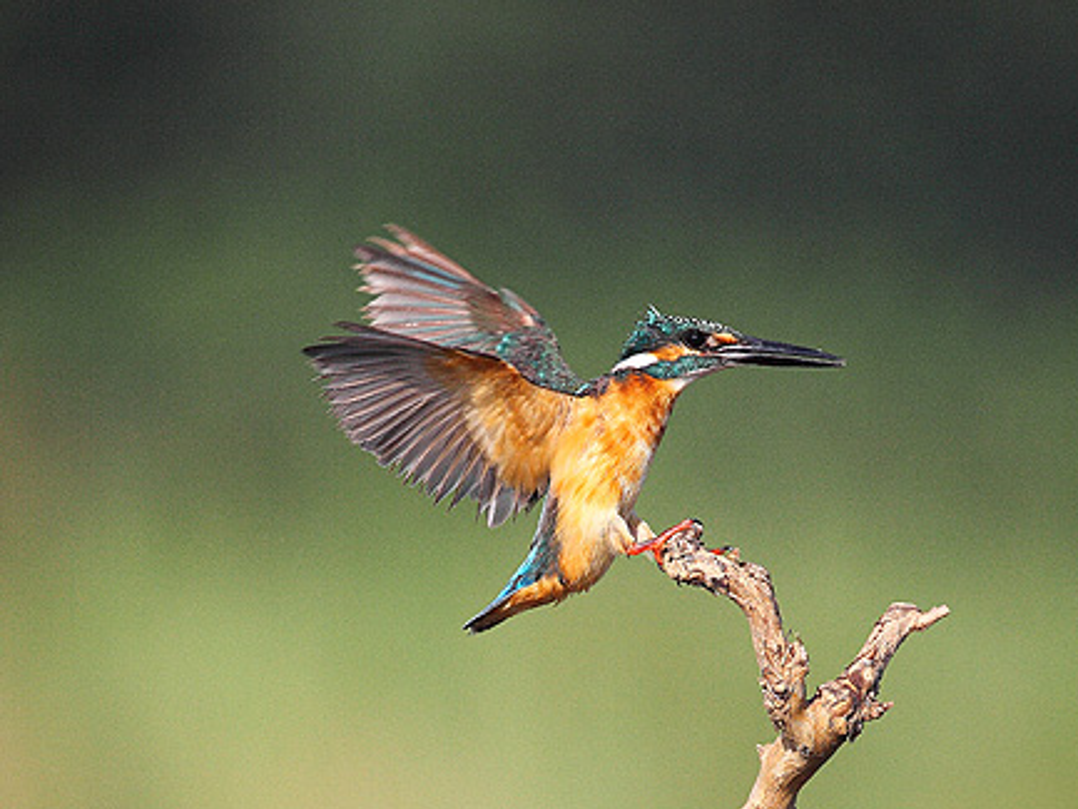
**Question:** Report the depth value at the bird at (519, 411). In centimetres, please. Roughly is fine.
**Answer:** Around 69cm

**Question:** How far away does the spot at (621, 536) sit from the point where this was shot (centimetres)? Roughly is fine.
**Answer:** Around 68cm

**Question:** What's the depth of the spot at (374, 384) in this frame (centimetres)? Roughly is fine.
**Answer:** Around 67cm

**Question:** Say the depth of the spot at (476, 312). In centimetres, please. Roughly is fine.
**Answer:** Around 71cm

**Question:** What's the length of the vector from the bird at (519, 411) to the spot at (621, 536) (centimetres)? Roughly is fine.
**Answer:** Around 5cm

**Question:** Need depth of the spot at (822, 720) from the camera. In centimetres, please. Roughly is fine.
**Answer:** Around 66cm

